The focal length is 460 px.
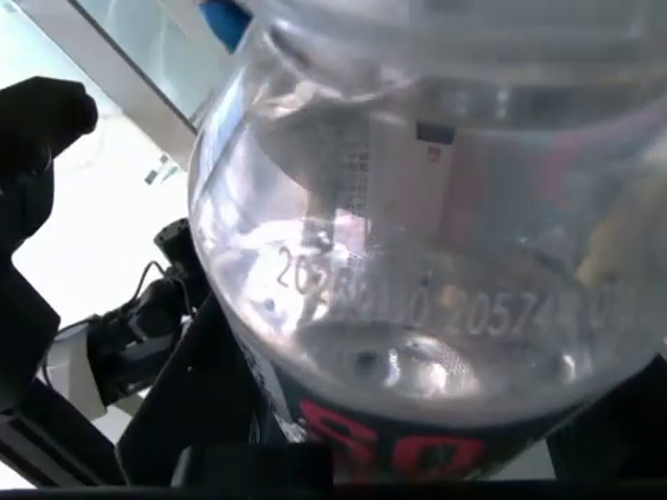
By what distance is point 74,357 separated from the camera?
26.72 inches

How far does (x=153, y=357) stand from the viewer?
658 mm

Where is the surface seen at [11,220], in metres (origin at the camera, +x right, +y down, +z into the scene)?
(-0.150, -0.014, 0.214)

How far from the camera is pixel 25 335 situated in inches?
10.02

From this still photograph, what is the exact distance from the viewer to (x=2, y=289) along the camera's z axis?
0.240 metres

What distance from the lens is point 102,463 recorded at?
0.321 metres

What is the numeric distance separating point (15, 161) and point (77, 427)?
0.211m

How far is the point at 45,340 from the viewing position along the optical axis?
26.3 cm

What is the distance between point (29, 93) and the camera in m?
0.200

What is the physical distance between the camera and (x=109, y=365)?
27.16 inches

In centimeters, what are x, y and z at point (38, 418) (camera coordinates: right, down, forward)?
(-18.3, 10.5, 28.5)

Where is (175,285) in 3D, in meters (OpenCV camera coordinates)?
(-0.226, 0.050, 0.656)

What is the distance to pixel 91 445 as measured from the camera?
316 millimetres
